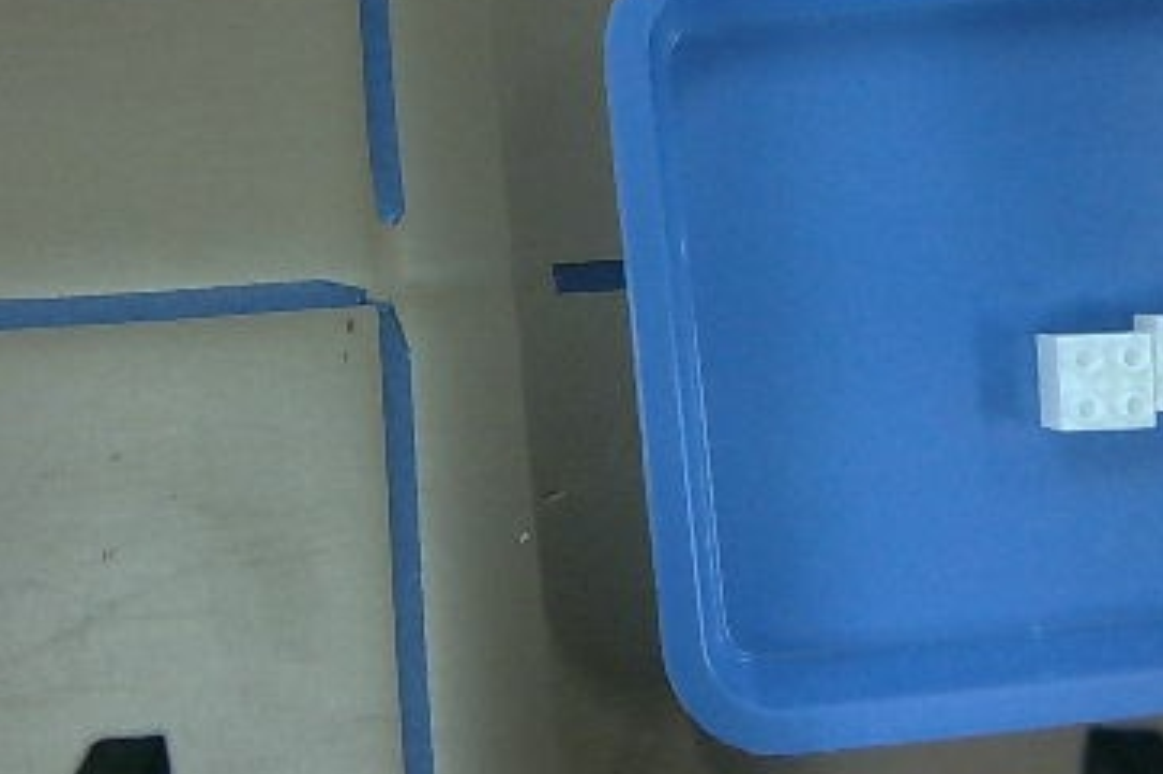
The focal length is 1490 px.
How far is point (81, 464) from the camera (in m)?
0.505
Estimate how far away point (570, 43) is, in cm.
51.5
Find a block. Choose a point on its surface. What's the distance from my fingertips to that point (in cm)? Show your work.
Where the fingertips would meet: at (634, 749), depth: about 16.0 cm
Block: at (1093, 377), depth: about 49.3 cm
Forward = object depth - fingertip depth = 49.3 - 16.0 = 33.3 cm
Right of the fingertips: about 17.8 cm
Down from the fingertips: about -0.4 cm
Straight-line distance = sqrt(forward^2 + right^2 + down^2) = sqrt(33.3^2 + 17.8^2 + (-0.4)^2) = 37.8 cm
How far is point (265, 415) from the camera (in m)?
0.507
